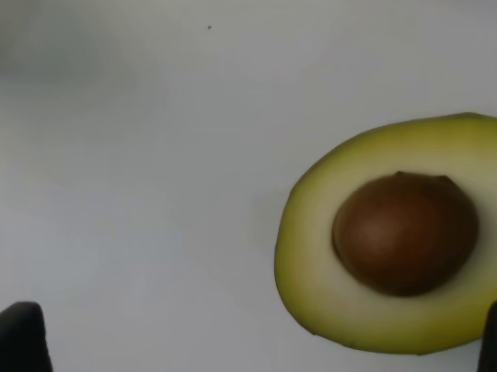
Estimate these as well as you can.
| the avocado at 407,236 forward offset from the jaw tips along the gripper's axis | 0.029 m |
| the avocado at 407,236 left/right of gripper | right |
